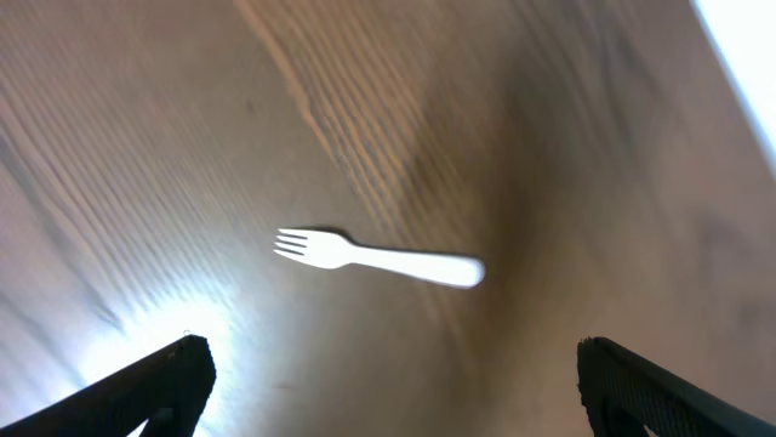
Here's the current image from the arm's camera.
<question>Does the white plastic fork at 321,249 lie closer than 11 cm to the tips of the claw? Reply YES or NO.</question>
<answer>NO</answer>
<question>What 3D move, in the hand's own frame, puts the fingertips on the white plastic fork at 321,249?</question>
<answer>left by 5.2 cm / down by 7.9 cm / forward by 18.7 cm</answer>
